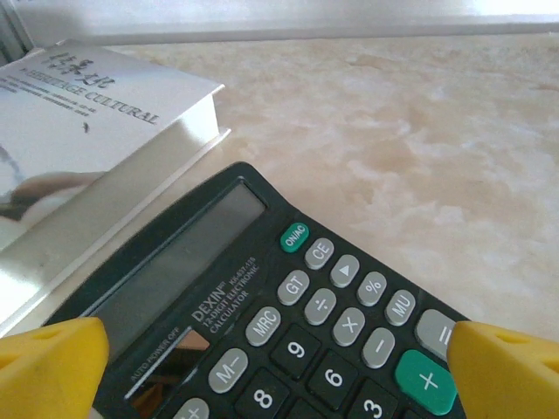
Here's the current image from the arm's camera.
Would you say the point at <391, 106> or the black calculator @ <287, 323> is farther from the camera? The point at <391, 106>.
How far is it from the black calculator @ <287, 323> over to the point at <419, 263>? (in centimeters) Around 8.7 centimeters.
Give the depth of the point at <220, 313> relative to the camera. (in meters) Around 0.141 meters.
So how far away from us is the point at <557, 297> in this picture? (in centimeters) Around 17.1 centimeters.
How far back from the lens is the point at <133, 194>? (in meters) Around 0.209 meters.
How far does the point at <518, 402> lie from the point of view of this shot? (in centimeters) Around 6.8 centimeters.
